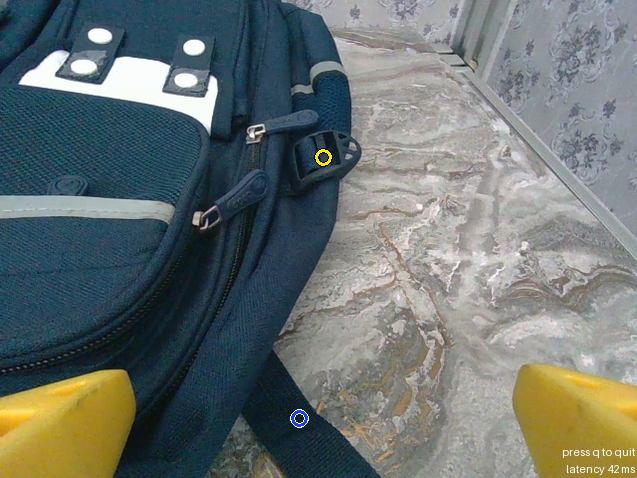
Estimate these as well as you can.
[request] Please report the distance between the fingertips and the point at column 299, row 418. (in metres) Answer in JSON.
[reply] {"result_m": 0.067}
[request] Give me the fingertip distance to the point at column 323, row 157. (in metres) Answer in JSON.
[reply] {"result_m": 0.132}
